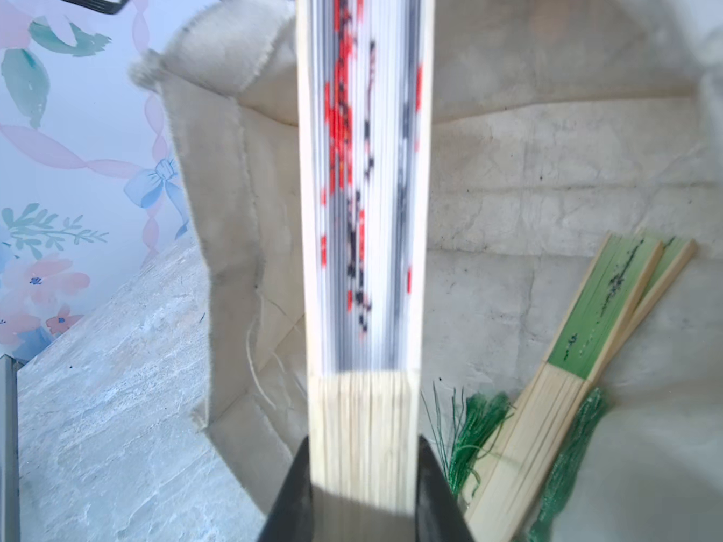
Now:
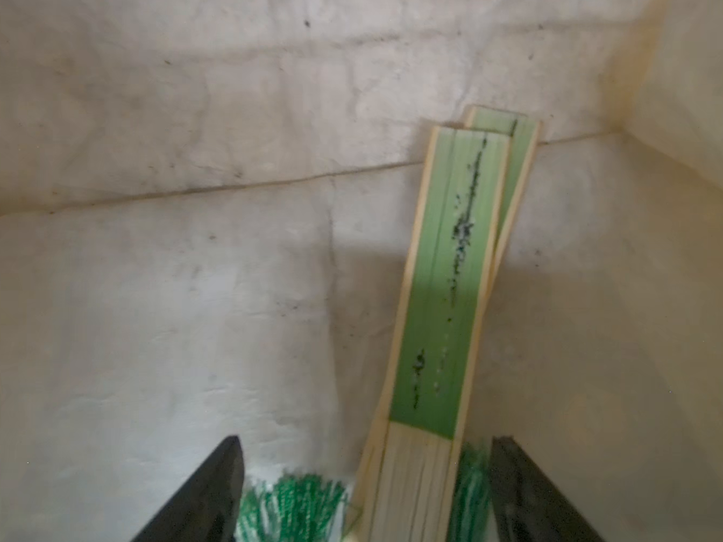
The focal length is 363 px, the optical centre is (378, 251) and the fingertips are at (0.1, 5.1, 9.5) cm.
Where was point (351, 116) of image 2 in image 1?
[558, 225]
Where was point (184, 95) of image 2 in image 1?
[469, 206]
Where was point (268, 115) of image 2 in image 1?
[509, 219]
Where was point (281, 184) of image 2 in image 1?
[508, 255]
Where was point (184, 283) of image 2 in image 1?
[445, 289]
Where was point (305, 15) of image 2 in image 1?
[540, 174]
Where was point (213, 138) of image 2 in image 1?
[477, 227]
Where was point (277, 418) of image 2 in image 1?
[476, 367]
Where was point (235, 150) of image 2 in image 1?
[487, 235]
